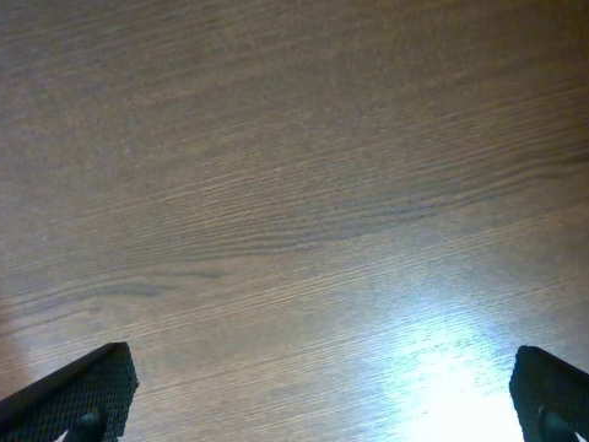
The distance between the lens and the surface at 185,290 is thirty centimetres.
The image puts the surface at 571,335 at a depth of thirty centimetres.
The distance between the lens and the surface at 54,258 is thirty centimetres.
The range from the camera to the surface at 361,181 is twenty-nine centimetres.
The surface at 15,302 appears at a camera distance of thirty-one centimetres.
